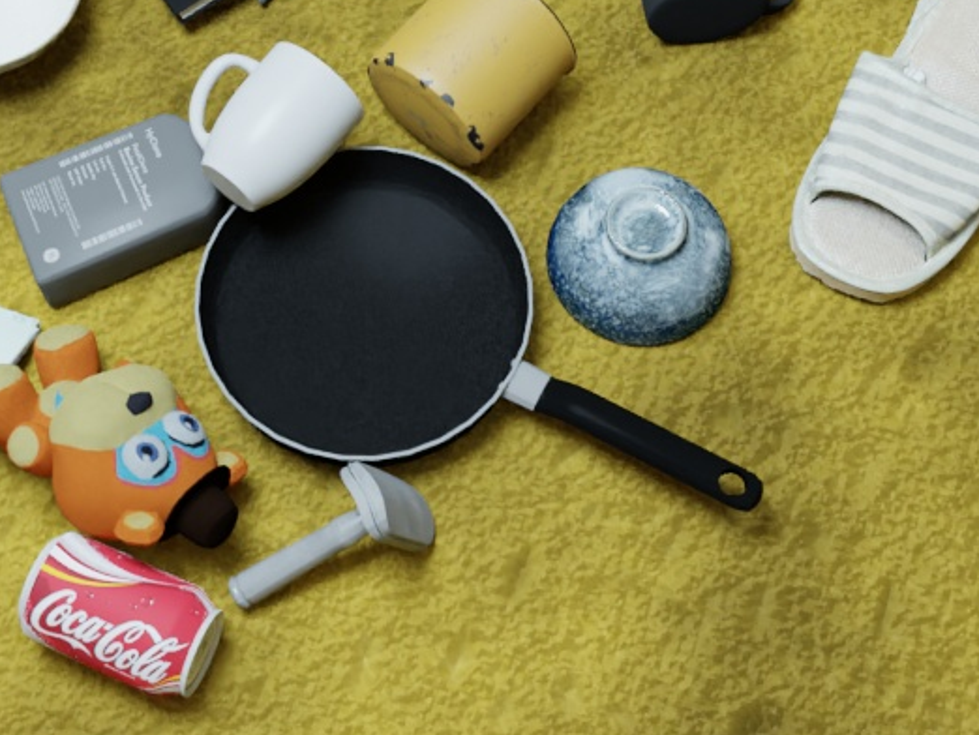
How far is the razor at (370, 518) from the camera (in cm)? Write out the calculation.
Edge pixels: (228, 586), (434, 517)
Actual size across the view ≈ 12.4 cm
Apparent size = √((434 − 228)² + (586 − 517)²) = 217 px
Focal length ≈ 1720 px
Depth = focal length × actual size / apparent size = 1720 × 12.4 / 217 = 98.3 cm
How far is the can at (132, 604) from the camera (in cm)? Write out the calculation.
Edge pixels: (28, 574), (213, 658)
Actual size across the view ≈ 11.5 cm
Apparent size = √((213 − 28)² + (658 − 574)²) = 203 px
Depth = focal length × actual size / apparent size = 1720 × 11.5 / 203 = 97.4 cm
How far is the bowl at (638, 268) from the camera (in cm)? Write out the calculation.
Edge pixels: (546, 257), (732, 257)
Actual size across the view ≈ 11.3 cm
Apparent size = 732 − 546 = 186 px
Depth = focal length × actual size / apparent size = 1720 × 11.3 / 186 = 104.5 cm
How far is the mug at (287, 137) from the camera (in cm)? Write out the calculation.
Edge pixels: (322, 60), (206, 177)
Actual size across the view ≈ 10.3 cm
Apparent size = √((322 − 206)² + (177 − 60)²) = 165 px
Depth = focal length × actual size / apparent size = 1720 × 10.3 / 165 = 107.4 cm
